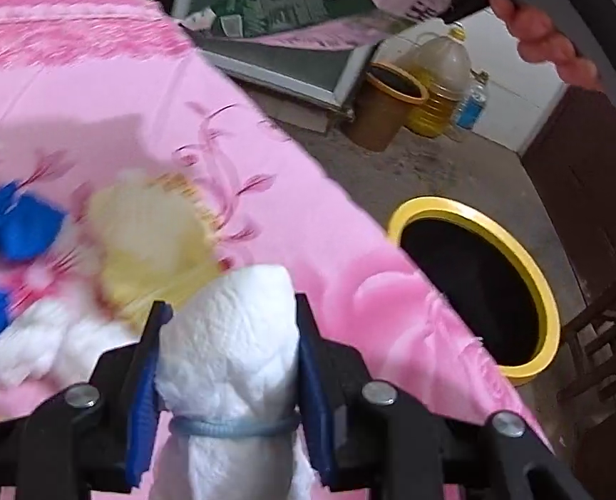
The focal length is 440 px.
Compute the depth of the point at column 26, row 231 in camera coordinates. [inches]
9 inches
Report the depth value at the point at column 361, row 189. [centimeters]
141 centimeters
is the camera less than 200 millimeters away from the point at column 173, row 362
yes
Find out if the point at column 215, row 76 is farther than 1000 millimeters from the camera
no
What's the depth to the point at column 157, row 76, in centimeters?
43 centimeters
